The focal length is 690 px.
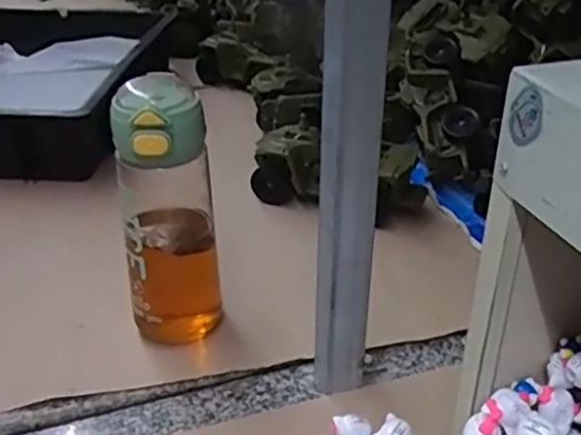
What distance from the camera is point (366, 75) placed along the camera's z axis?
0.425 meters

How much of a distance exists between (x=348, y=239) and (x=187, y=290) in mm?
172

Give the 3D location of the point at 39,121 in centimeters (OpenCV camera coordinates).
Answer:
(-27.5, -10.5, 77.2)

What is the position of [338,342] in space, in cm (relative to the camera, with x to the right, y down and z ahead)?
(3.6, 9.4, 52.0)

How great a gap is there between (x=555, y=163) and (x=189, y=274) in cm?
33.6

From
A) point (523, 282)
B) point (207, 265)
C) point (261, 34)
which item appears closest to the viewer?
point (523, 282)

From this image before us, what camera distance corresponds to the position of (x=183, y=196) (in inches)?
21.99

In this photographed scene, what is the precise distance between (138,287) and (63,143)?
1.195 ft

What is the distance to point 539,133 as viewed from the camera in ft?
1.079

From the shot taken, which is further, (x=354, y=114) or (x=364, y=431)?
(x=364, y=431)

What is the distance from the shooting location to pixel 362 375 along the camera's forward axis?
1.807 ft

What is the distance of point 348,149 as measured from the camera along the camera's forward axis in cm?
44.7

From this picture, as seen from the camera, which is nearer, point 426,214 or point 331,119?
point 331,119

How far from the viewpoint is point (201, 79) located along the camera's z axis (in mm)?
1221

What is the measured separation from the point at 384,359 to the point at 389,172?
227mm

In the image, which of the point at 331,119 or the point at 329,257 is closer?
the point at 331,119

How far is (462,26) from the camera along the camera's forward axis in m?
0.953

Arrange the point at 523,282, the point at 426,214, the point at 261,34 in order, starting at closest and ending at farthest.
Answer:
the point at 523,282, the point at 426,214, the point at 261,34

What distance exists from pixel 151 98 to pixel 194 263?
14.3cm

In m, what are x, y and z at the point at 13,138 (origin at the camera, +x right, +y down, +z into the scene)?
(-0.315, -0.089, 0.802)

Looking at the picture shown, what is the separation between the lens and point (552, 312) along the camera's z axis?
1.341ft

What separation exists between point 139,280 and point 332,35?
25.6 cm

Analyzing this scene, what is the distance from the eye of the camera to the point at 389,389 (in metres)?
0.548
